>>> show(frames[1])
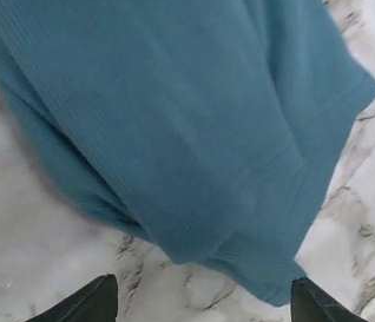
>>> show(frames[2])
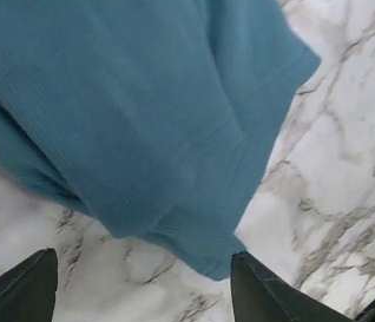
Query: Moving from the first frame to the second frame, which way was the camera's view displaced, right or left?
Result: Right.
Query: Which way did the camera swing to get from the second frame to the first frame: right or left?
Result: Left.
